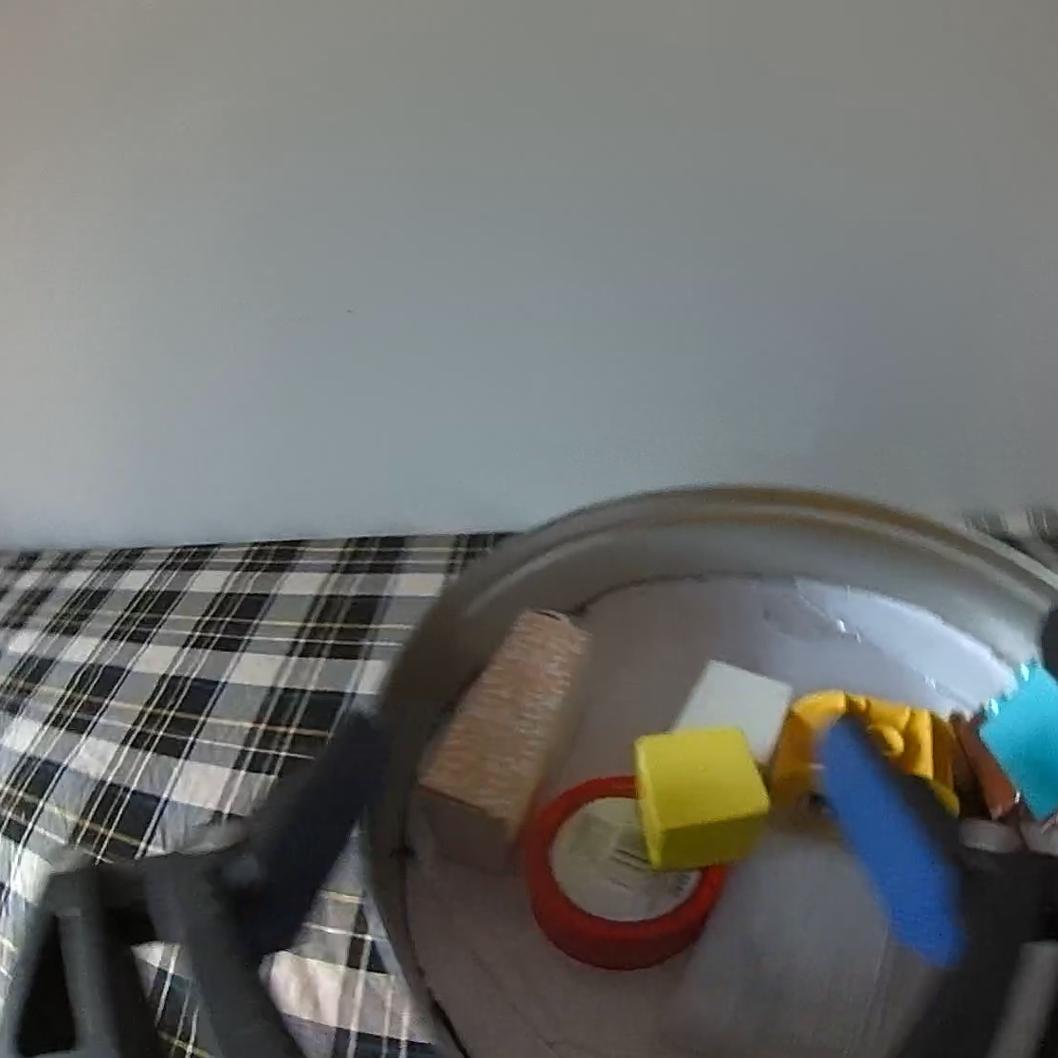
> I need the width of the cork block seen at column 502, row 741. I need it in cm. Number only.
3.1
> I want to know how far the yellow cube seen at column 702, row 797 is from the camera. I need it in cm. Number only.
12.8
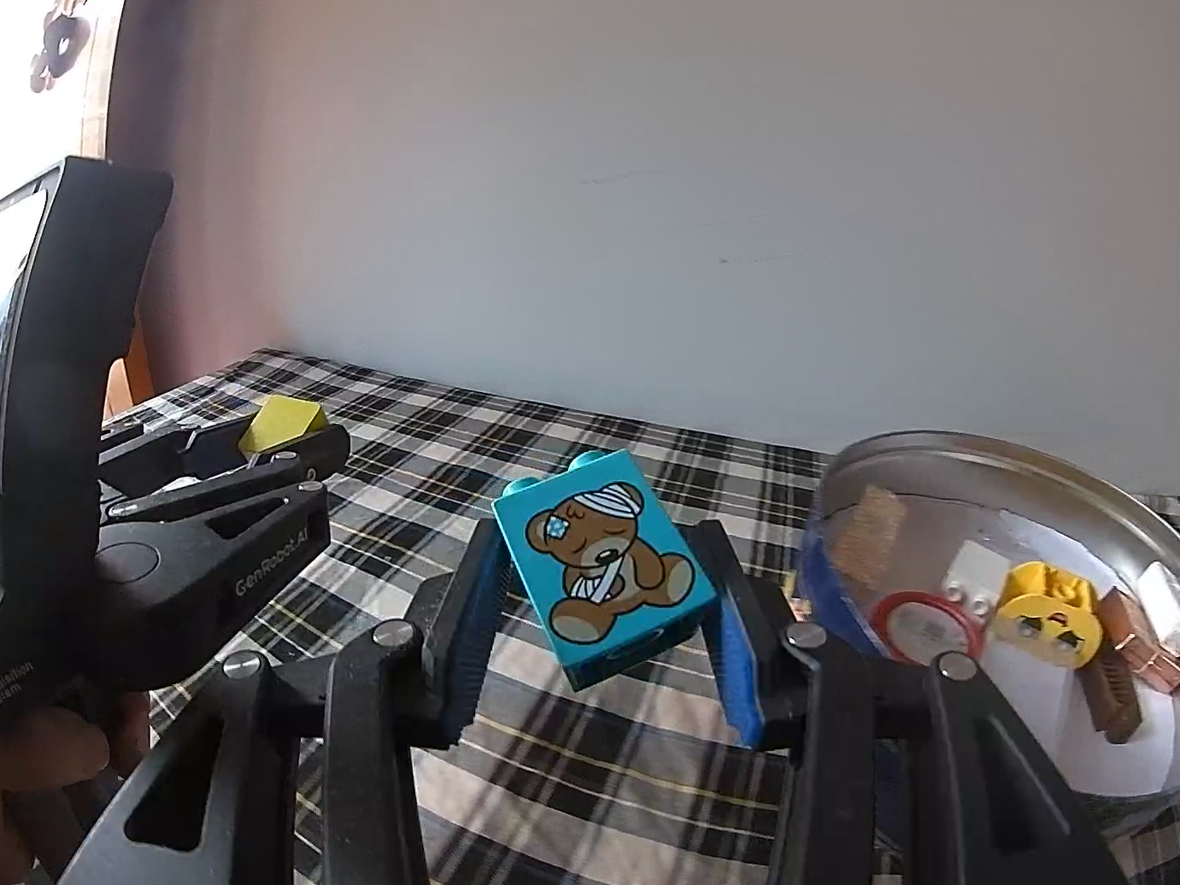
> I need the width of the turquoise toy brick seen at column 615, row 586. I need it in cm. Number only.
3.0
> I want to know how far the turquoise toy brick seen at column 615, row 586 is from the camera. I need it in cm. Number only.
9.0
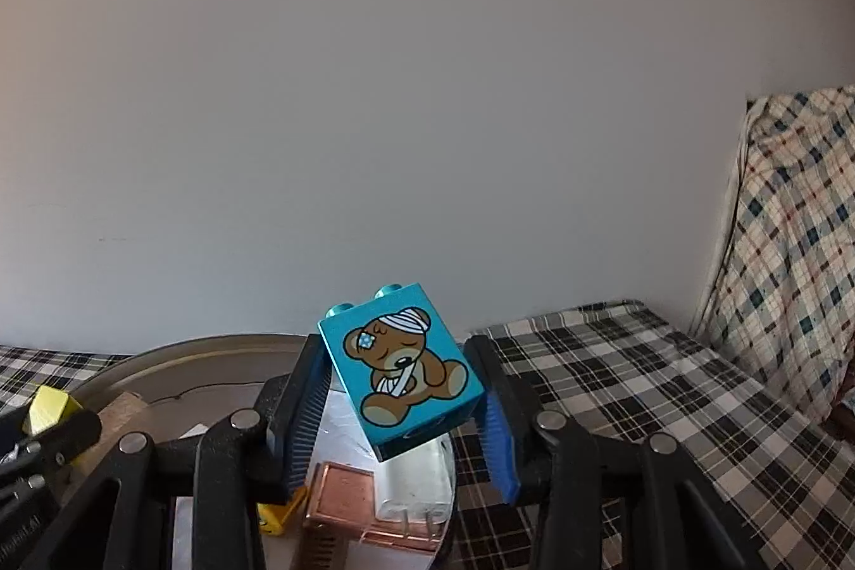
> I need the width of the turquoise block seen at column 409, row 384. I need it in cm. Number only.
3.0
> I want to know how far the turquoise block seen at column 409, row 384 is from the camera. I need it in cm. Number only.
9.0
